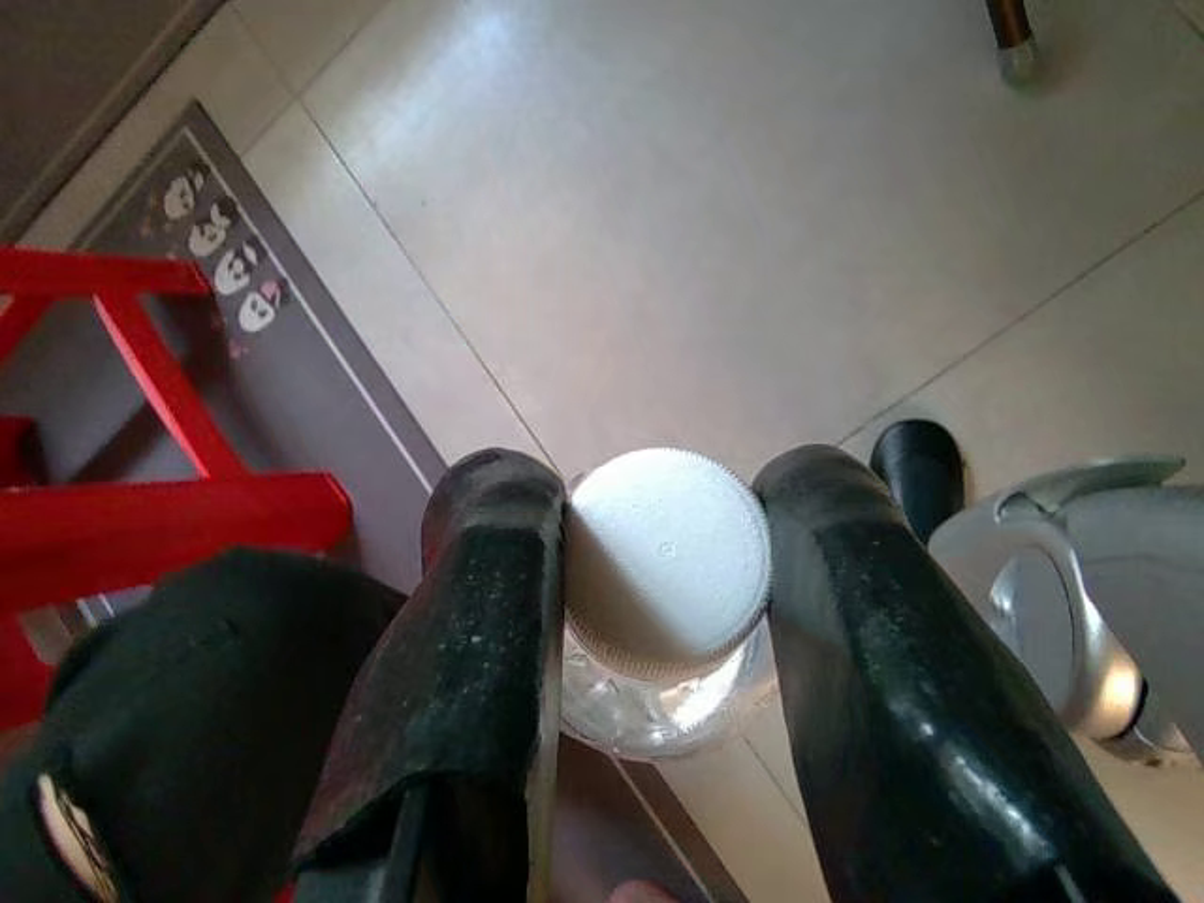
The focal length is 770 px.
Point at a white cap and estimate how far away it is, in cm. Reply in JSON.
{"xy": [666, 563], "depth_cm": 9.0}
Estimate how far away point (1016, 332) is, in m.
0.592
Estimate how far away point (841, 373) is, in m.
0.627
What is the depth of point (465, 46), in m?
0.715
